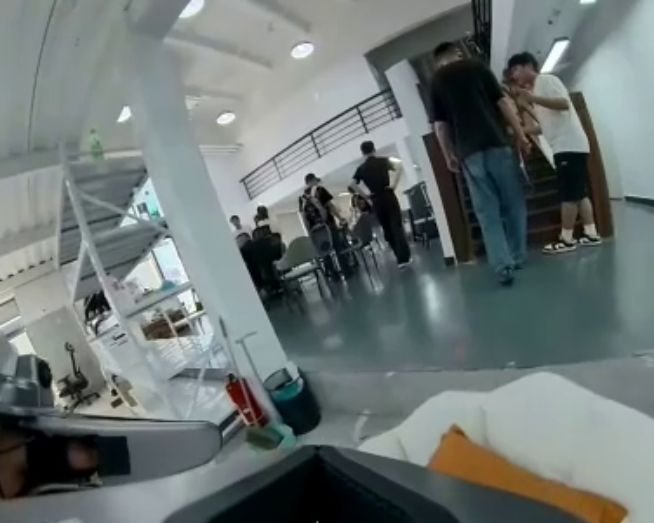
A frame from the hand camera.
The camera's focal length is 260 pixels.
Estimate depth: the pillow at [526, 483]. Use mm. About 280 millimeters from the camera.
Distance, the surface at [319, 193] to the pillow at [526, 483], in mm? About 3837 millimeters apart.
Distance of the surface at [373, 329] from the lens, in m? About 1.703 meters.
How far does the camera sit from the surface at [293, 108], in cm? Approximately 742.0 centimeters.
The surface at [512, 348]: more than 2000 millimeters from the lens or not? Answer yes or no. No
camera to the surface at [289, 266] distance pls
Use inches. The depth is 109.1 inches.
